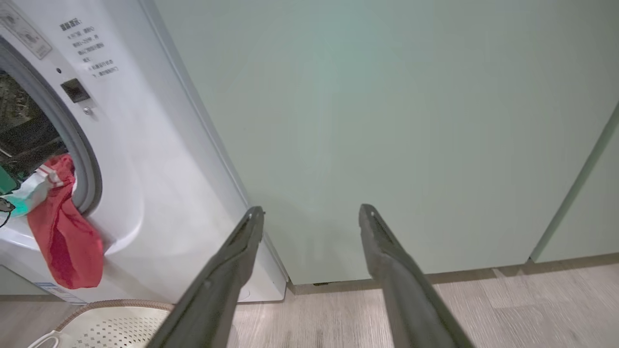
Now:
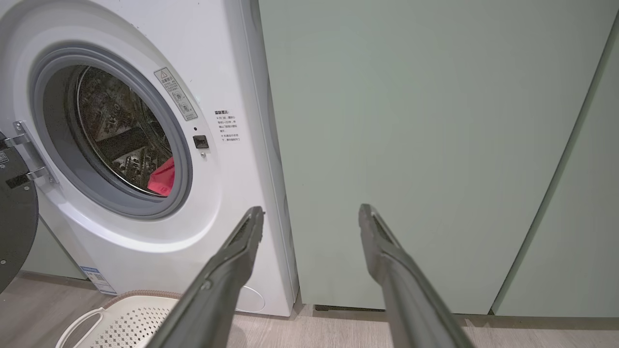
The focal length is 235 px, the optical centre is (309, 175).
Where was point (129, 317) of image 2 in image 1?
[95, 332]
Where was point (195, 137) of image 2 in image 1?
[65, 85]
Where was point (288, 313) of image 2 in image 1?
[281, 296]
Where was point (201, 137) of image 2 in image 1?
[72, 83]
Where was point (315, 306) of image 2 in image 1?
[312, 283]
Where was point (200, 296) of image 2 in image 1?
on the gripper
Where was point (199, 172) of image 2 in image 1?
[97, 142]
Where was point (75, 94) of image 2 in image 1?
out of view
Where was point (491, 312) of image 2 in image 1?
[530, 260]
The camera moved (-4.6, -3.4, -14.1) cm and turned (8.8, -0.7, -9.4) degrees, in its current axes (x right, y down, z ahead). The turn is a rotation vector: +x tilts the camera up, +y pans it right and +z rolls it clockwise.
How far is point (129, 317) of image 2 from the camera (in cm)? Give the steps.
In image 1: (95, 332)
Lens distortion: too large to triangulate
Estimated depth ≈ 54.0 cm
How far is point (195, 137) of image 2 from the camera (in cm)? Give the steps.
In image 1: (65, 85)
Lens distortion: too large to triangulate
Estimated depth ≈ 39.0 cm
